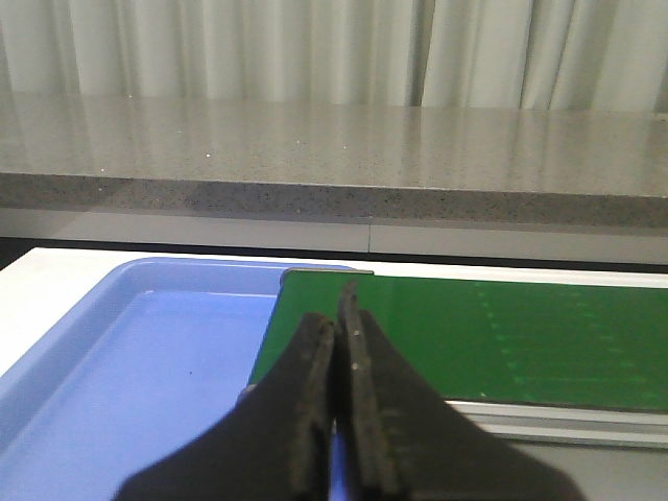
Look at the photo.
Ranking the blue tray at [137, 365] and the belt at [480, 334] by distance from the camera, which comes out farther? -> The blue tray.
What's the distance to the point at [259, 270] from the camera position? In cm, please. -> 52.7 cm.
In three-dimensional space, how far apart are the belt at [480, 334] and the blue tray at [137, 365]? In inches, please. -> 10.7 in.
